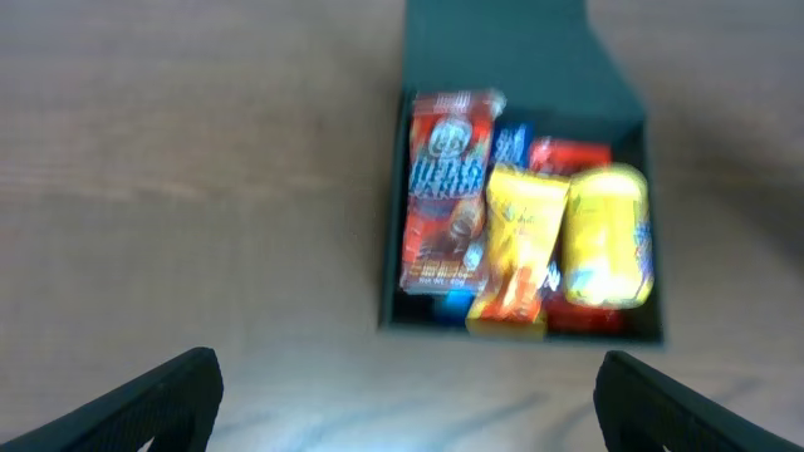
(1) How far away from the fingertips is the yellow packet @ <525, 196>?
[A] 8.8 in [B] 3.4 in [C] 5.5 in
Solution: A
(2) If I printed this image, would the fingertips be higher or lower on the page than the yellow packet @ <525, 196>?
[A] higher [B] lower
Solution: B
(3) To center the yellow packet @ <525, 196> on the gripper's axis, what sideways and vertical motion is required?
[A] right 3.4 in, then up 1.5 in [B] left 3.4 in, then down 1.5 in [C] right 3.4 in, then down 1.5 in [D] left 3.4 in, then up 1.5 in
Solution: C
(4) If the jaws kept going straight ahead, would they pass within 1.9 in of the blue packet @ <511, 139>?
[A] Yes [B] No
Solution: B
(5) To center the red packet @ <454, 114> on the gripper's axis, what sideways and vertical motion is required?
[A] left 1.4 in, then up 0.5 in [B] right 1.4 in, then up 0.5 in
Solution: B
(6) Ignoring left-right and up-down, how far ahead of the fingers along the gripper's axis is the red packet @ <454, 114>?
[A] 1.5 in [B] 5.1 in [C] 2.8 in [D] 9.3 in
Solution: D
